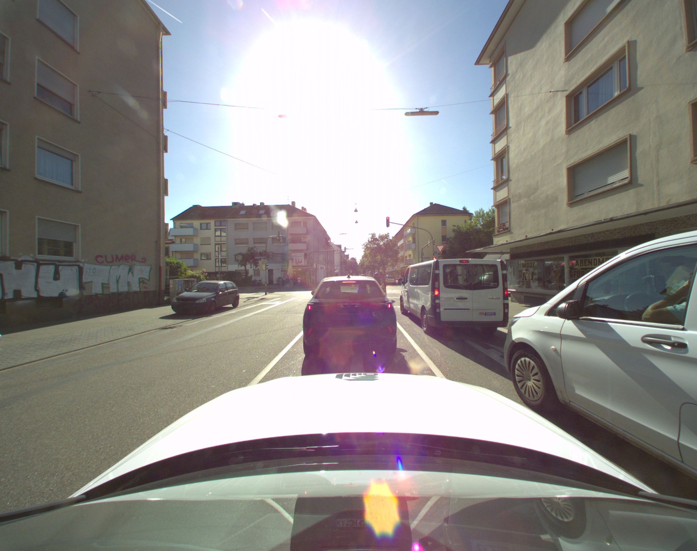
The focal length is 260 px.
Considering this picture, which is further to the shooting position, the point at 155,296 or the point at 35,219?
the point at 155,296

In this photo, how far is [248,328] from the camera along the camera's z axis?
793 cm

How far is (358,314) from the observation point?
4.65 m

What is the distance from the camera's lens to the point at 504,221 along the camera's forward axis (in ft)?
48.6

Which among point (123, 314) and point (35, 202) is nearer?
point (35, 202)

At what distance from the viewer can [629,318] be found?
2093mm

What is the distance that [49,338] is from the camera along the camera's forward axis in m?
6.89

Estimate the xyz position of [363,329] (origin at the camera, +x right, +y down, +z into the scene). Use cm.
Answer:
(18, 95, 455)

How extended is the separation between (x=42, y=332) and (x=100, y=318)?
2.54 meters

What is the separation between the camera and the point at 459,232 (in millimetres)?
40595

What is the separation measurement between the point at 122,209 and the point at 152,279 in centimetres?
371

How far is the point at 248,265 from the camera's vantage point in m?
47.3

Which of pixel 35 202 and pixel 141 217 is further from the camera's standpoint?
pixel 141 217

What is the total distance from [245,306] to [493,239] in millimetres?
14912

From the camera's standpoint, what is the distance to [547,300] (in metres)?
2.89

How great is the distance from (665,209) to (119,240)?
1907 centimetres

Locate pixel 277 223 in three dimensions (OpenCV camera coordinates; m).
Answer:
(-13.94, -9.16, 47.62)

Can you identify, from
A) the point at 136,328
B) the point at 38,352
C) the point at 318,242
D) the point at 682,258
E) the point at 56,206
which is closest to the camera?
the point at 682,258

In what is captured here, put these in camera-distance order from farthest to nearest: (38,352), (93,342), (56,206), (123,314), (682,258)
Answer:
1. (123,314)
2. (56,206)
3. (93,342)
4. (38,352)
5. (682,258)

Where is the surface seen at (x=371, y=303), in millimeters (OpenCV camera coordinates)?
(326, 525, 4728)

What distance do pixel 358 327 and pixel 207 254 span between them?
51.3 meters

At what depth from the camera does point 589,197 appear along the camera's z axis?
360 inches

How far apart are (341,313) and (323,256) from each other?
181 feet
